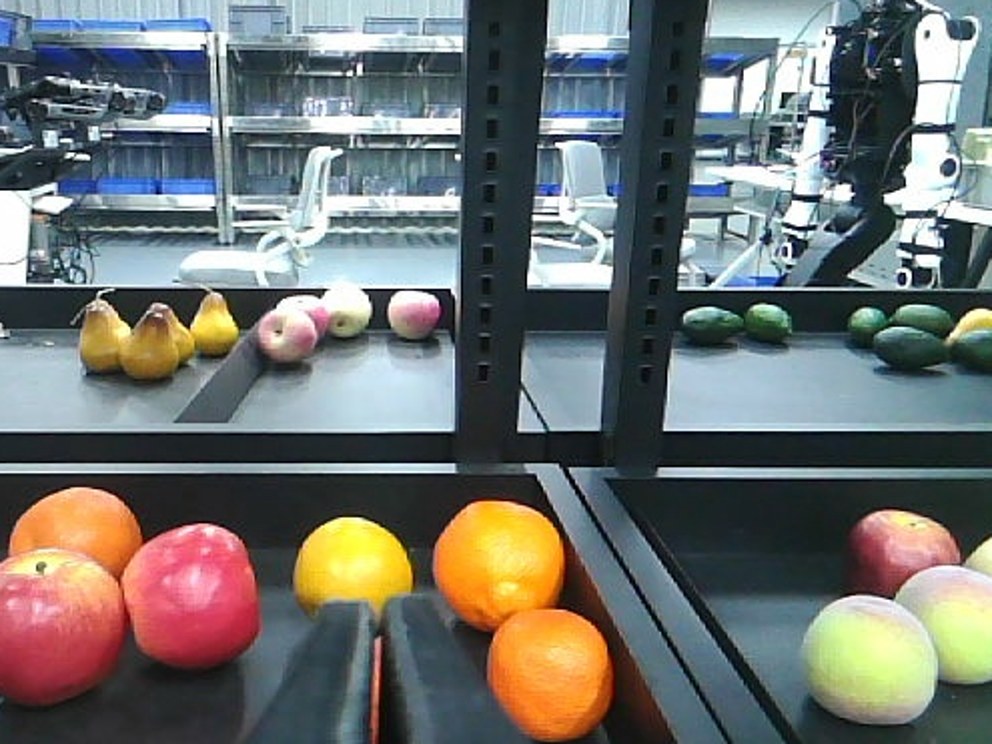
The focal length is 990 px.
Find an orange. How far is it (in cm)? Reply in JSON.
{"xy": [550, 674], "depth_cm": 55.7}
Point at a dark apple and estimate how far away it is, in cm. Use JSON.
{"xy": [892, 544], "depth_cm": 73.7}
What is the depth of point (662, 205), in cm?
78.1
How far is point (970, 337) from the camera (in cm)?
141.2
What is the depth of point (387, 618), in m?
0.11
